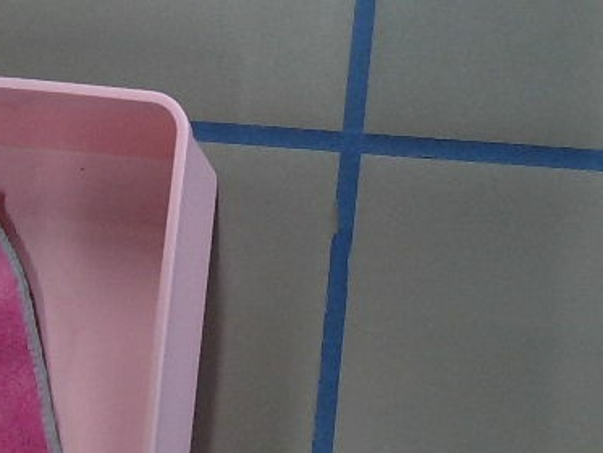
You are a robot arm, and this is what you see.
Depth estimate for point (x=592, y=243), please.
0.358 metres
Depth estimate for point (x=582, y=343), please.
0.356 metres
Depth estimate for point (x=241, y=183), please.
0.373 metres
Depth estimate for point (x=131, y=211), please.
0.374 metres
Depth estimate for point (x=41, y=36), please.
0.385 metres
